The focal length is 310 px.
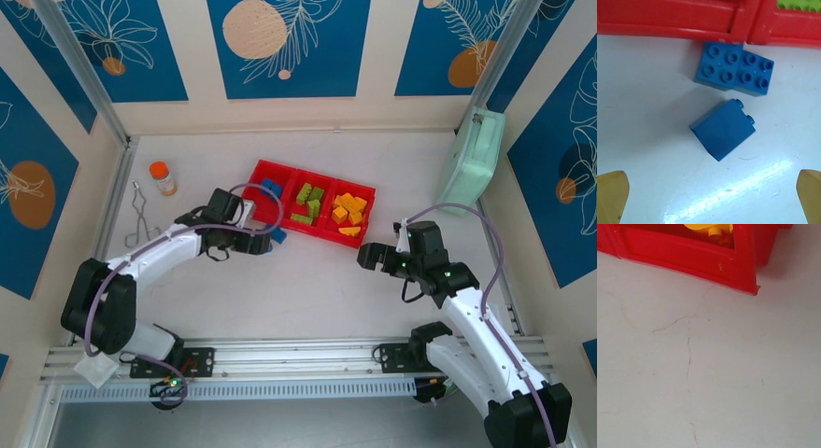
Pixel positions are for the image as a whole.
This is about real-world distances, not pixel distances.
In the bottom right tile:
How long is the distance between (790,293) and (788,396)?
0.068m

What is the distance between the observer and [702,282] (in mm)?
239

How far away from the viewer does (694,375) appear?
0.234 m

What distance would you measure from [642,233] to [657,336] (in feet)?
0.274

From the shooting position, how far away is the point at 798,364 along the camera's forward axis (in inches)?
7.77

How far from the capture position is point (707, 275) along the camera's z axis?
20.0 centimetres

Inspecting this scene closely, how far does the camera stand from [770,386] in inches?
8.07

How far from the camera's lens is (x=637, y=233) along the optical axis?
214 millimetres

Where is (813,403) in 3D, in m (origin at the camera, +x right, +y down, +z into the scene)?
(0.065, 0.042, 0.190)

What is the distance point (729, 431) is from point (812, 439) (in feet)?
0.185

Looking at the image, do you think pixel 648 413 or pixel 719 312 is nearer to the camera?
pixel 719 312

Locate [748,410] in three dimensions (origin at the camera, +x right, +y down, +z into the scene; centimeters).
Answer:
(2.7, 5.1, 21.1)

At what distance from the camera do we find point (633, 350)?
26.7 centimetres

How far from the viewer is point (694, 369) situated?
234 mm

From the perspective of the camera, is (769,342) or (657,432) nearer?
(769,342)

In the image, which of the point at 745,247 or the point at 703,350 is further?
the point at 703,350
